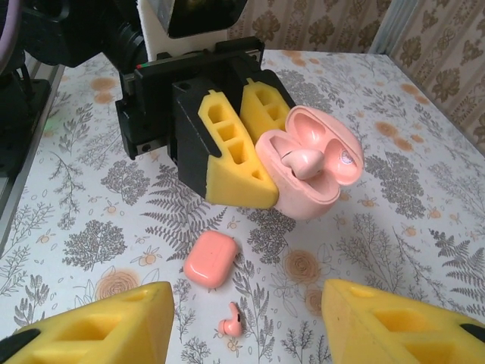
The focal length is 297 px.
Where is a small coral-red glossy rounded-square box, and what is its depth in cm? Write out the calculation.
Location: (211, 258)
Opposite edges: (198, 284), (223, 234)
Size in the image = sqrt((223 - 198)^2 + (284 - 234)^2) = 56 px
Physical size ≈ 5.7 cm
Distance from the camera = focal length * physical size / size in the image = 297 * 5.7 / 56 = 30.2 cm
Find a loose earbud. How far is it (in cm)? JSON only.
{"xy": [231, 325], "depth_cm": 27.0}
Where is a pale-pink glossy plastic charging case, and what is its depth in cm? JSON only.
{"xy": [311, 178], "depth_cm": 13.9}
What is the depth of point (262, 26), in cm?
69.3
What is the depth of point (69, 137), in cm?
41.0
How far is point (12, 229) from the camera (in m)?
0.314
